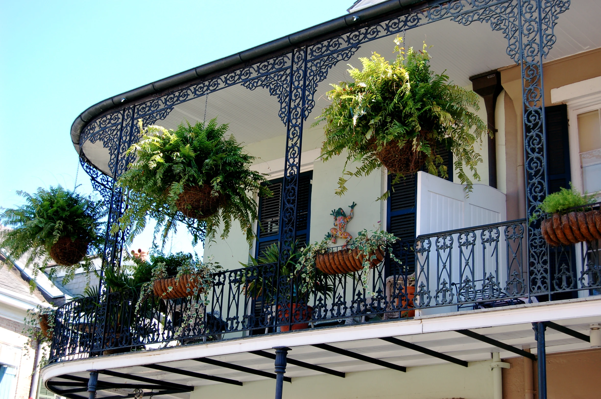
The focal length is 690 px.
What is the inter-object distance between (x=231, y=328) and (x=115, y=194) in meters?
2.68

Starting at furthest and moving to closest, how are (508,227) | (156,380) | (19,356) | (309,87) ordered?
(19,356)
(156,380)
(309,87)
(508,227)

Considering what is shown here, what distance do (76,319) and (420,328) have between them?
435 cm

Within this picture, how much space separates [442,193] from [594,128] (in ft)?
6.44

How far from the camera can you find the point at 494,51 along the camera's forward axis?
764 centimetres

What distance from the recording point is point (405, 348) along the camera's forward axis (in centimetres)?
659

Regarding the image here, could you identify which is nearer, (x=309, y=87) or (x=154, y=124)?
(x=309, y=87)

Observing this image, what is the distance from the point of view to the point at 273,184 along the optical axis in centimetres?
928

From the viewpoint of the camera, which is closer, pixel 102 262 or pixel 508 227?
pixel 508 227

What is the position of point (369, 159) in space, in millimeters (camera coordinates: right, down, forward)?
(680, -390, 6750)

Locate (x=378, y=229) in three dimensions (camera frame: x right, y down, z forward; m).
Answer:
(0.94, 0.36, 8.23)

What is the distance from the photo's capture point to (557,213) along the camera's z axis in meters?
5.23

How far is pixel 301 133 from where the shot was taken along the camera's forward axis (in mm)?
6992

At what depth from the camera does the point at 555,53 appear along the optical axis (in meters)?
7.52

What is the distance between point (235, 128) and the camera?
9.85 m

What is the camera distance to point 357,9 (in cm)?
961

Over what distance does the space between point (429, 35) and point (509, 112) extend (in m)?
1.30

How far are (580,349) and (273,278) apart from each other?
2959 millimetres

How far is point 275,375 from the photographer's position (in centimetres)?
804

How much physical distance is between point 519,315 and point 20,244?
6377 mm

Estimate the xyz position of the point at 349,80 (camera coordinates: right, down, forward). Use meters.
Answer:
(0.61, -1.48, 8.51)

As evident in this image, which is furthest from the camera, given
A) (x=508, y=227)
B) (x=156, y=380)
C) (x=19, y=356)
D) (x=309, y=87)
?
(x=19, y=356)

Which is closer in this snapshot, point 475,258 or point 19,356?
point 475,258
